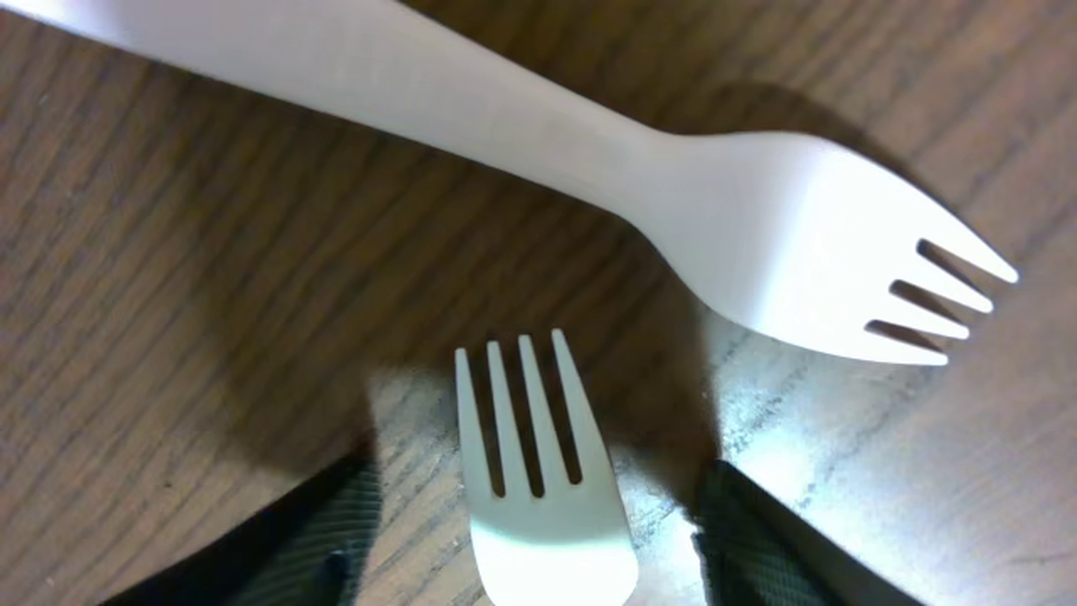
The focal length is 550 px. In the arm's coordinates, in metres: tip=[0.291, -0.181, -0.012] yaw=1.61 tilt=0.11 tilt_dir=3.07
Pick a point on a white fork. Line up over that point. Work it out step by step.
White fork: at (551, 539)
Spot straight below the gripper: (532, 501)
Error right in the image ≈ 0.004 m
Error up in the image ≈ -0.002 m
Image right, in the arm's axes = (cos(yaw), sin(yaw)) = (cos(1.61), sin(1.61)) = (-0.039, 0.999)
Image up, in the arm's axes = (-sin(yaw), cos(yaw)) = (-0.999, -0.039)
Move = error right · image right + error up · image up = 0.004 · (-0.039, 0.999) + (-0.002) · (-0.999, -0.039) = (0.002, 0.004) m
Target = tip + move = (0.291, -0.181) + (0.002, 0.004) = (0.293, -0.177) m
Length of the move = √(0.002² + 0.004²) = 0.004 m
Already lined up (within 0.02 m)? 0.004 < 0.02, so yes
